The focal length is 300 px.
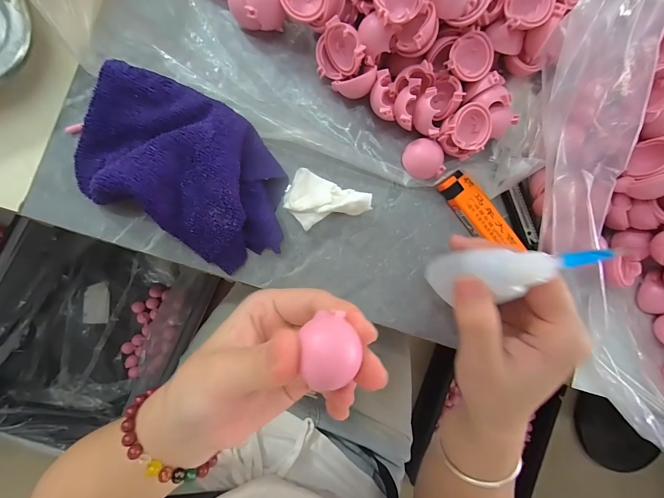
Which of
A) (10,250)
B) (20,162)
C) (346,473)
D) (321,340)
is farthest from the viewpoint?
(10,250)

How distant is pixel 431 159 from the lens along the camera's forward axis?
0.215 metres

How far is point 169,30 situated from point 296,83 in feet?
0.297

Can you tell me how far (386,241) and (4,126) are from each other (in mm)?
255

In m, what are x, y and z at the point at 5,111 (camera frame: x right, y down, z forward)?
(-0.199, -0.084, 0.183)

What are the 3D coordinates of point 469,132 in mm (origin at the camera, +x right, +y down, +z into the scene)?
(98, -83, 213)

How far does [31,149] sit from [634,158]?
0.409 m

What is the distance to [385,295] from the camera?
222mm

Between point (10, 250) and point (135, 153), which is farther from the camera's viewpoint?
point (10, 250)

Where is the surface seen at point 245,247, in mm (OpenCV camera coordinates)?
(-60, -1, 207)

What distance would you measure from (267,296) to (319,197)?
0.078 meters

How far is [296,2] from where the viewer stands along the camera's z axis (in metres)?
0.195

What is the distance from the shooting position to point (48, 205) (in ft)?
0.641

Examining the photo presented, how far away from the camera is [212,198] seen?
0.592 ft

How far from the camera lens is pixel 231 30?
0.211 meters

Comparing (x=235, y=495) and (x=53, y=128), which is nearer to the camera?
(x=53, y=128)

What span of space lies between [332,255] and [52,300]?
84.8cm

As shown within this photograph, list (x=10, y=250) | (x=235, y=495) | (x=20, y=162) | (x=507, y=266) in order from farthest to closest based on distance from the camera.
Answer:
(x=10, y=250) > (x=235, y=495) > (x=20, y=162) > (x=507, y=266)

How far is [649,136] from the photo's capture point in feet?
0.665

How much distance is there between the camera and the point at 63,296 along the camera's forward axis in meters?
0.734

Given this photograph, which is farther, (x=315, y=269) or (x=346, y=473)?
(x=346, y=473)

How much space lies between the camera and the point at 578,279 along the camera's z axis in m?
0.218

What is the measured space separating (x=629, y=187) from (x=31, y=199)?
1.310 ft
